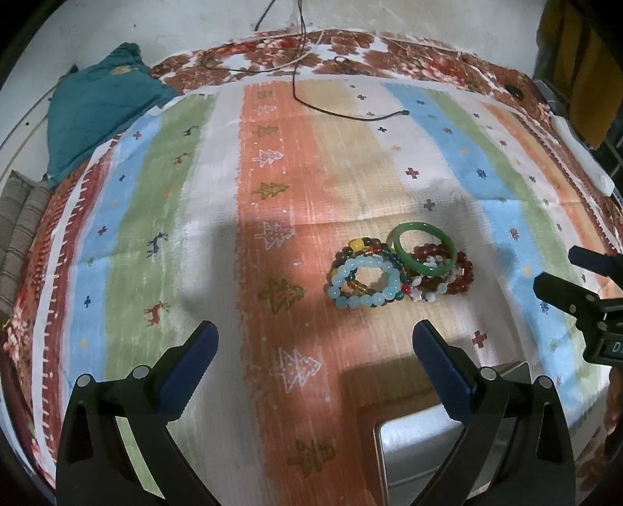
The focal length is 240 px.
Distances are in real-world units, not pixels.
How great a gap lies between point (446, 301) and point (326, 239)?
0.472ft

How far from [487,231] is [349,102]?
33.3 centimetres

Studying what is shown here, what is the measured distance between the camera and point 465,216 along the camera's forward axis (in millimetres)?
266

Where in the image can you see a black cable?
(336, 115)

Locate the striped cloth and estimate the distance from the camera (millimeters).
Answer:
(272, 156), 308 millimeters

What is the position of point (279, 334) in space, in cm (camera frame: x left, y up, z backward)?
(3.2, -6.7, -19.9)

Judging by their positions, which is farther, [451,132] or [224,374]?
[451,132]

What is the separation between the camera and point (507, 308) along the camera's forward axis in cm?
21.1

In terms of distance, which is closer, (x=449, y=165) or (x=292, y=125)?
(x=449, y=165)

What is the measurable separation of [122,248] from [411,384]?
1.206 ft

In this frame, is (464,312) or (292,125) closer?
(464,312)

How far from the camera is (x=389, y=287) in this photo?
21.1 centimetres

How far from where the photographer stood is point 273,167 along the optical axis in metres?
0.297

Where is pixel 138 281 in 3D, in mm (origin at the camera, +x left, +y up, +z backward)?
(204, -28, -218)

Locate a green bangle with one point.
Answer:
(423, 253)

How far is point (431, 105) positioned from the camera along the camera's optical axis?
41.4cm

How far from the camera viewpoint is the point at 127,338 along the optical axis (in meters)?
0.188

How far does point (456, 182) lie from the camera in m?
0.297

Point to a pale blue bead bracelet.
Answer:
(364,282)

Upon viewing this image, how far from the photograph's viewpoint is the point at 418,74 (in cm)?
51.6

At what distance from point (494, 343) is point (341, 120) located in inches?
15.38
